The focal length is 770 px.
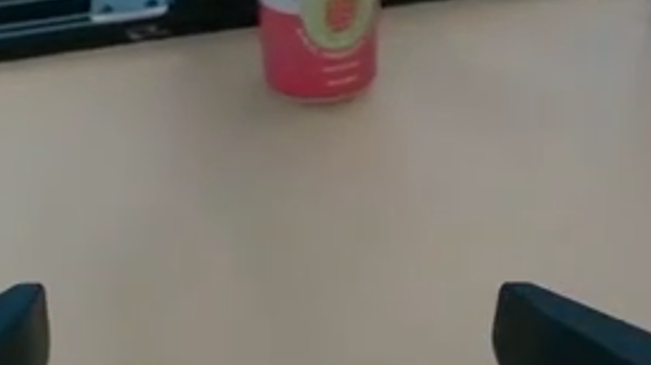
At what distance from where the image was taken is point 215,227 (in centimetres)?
37.1

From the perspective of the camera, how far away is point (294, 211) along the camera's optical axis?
15.04 inches

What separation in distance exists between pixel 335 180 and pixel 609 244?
12.9cm

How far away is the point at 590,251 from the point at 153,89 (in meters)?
0.266

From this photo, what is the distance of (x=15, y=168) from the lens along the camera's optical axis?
1.343 feet

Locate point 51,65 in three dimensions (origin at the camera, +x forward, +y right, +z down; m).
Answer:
(0.505, -0.187, -0.080)

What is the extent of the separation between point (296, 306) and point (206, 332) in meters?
0.040

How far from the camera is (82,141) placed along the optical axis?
1.408 feet

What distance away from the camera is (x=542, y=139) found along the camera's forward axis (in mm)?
431

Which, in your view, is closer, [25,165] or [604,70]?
[25,165]

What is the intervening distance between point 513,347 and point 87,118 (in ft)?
1.272

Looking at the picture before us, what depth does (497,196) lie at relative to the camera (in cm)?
39.2

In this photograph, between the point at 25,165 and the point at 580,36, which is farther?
the point at 580,36

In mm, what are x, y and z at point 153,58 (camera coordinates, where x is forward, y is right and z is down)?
(509, -116, -83)

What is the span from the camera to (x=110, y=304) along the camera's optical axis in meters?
0.328

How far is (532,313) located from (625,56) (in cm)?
44.2

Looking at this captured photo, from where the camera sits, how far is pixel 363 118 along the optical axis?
450 millimetres

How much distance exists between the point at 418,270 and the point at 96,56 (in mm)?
286

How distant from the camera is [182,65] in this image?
502 millimetres

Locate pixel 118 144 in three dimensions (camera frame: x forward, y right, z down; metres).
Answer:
(0.429, -0.119, -0.022)
